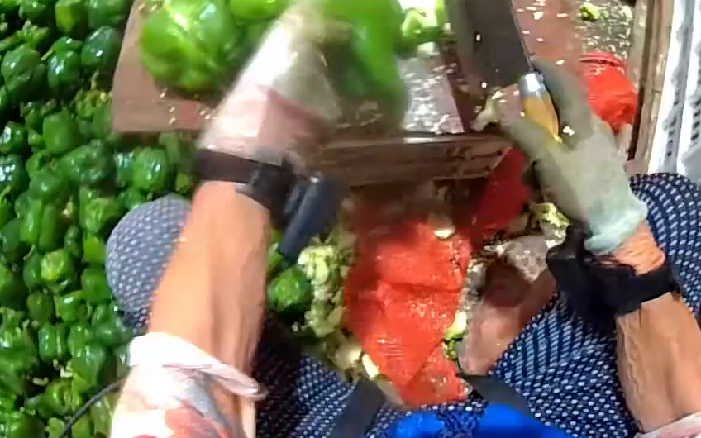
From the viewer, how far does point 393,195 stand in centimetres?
74.5

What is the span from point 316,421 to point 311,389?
0.03 metres

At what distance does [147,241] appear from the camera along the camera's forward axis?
14.92 inches

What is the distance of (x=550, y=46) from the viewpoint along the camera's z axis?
504 mm

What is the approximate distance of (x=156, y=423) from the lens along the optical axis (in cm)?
26.1

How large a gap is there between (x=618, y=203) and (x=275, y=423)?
32.8cm

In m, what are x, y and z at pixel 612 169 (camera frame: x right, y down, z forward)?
(0.180, -0.031, 0.317)

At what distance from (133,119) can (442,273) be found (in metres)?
0.45

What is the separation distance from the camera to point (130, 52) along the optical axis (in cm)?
50.7

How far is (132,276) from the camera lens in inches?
14.87

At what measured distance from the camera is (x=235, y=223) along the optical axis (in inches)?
12.85

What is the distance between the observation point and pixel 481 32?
38.8 cm

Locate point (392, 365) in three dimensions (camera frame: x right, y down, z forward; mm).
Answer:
(53, 195, 657)

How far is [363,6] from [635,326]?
1.035 feet

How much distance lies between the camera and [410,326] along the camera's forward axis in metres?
0.67

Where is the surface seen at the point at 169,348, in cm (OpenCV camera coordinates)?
(-10.7, 7.8, 28.2)
